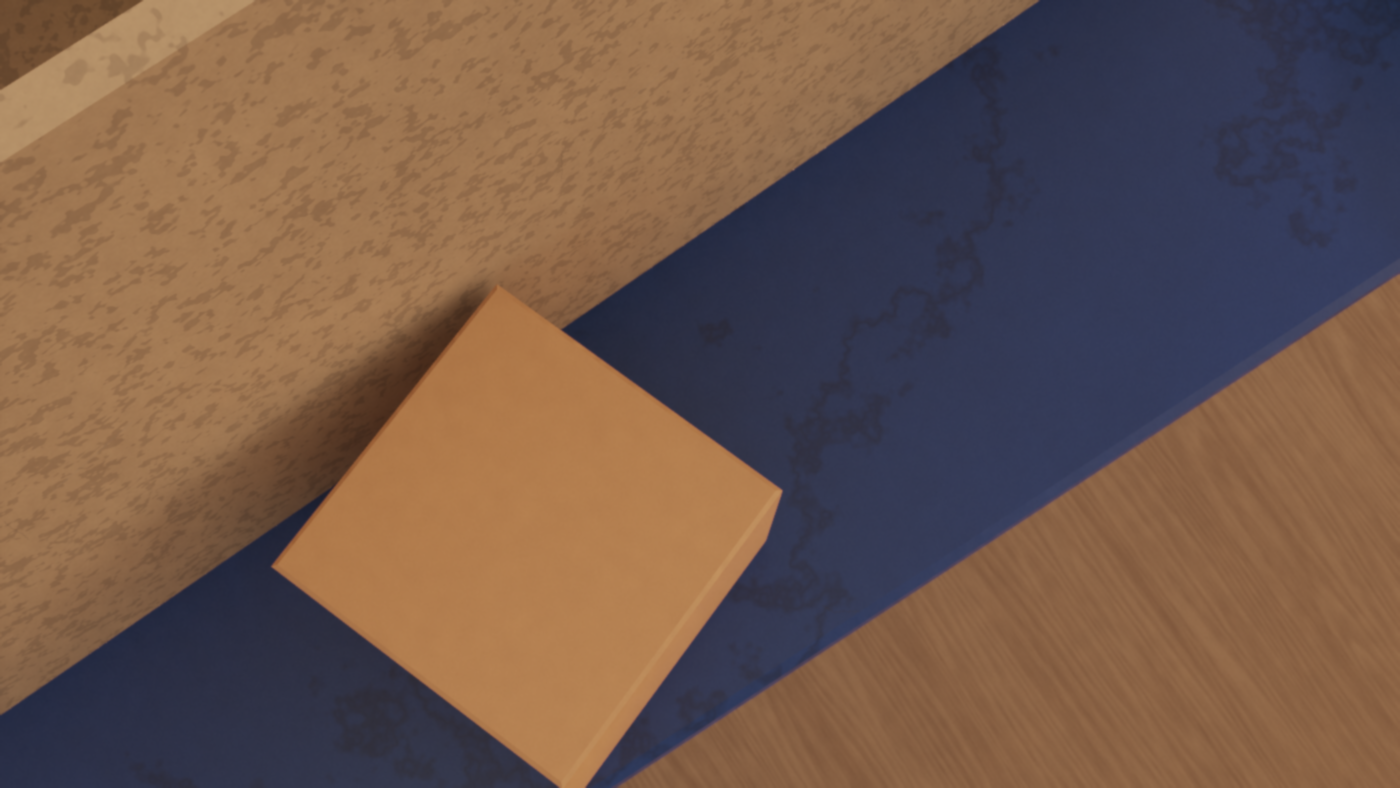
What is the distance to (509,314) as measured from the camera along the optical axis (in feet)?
0.907

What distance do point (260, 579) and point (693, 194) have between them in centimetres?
11.0

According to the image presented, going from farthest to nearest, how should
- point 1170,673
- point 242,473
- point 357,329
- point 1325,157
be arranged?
1. point 1170,673
2. point 1325,157
3. point 242,473
4. point 357,329

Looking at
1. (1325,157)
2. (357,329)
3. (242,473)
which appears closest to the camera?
(357,329)

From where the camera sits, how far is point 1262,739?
0.943m

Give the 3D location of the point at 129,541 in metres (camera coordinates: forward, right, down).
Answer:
(0.280, -0.094, 0.024)

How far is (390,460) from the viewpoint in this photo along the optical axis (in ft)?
0.889

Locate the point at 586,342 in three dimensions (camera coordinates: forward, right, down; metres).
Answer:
(0.335, -0.022, -0.010)

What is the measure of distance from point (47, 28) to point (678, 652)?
0.595 ft

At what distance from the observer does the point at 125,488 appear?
0.258 metres

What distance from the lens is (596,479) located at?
0.887 ft

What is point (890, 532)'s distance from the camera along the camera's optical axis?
0.327 meters

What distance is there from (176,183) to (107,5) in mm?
180

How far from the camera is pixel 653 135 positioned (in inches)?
10.77

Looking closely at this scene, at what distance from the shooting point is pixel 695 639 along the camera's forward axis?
322 millimetres

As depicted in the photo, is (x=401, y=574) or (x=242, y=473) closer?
(x=401, y=574)

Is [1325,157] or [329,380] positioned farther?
[1325,157]

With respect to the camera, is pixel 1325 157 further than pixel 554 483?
Yes

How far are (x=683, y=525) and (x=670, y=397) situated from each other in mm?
67

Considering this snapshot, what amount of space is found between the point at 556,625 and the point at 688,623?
23 millimetres

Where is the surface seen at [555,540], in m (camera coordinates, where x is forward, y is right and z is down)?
(0.268, -0.023, 0.023)

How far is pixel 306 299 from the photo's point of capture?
240mm
